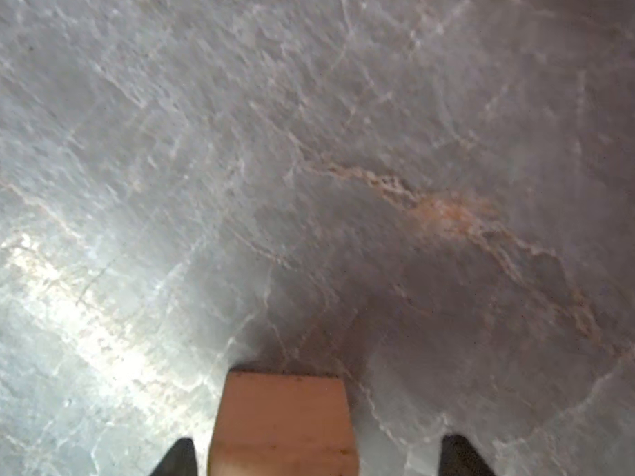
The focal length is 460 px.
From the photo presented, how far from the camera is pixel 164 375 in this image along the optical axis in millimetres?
120

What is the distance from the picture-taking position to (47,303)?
0.113 metres

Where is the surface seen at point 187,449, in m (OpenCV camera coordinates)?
(-0.026, 0.039, 0.095)

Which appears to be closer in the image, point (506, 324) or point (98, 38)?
point (98, 38)

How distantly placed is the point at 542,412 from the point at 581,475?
0.022 m

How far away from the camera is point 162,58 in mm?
102

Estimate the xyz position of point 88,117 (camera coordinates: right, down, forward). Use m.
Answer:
(-0.052, -0.026, 0.104)

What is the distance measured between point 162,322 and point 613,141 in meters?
0.119

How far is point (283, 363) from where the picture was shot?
121 millimetres

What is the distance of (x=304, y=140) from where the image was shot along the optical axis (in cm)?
10.8

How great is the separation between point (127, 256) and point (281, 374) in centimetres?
4.7

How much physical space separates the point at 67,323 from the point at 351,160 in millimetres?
79

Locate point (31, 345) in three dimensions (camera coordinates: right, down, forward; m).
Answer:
(-0.071, 0.024, 0.116)

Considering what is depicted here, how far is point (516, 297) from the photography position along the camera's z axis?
0.121 meters

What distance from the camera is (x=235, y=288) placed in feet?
0.379

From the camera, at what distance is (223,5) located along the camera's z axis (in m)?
0.101

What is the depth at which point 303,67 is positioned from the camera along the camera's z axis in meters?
0.105

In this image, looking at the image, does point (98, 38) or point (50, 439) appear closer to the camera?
point (98, 38)

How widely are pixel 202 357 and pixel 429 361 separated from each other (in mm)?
58

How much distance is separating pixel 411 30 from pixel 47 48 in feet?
0.269
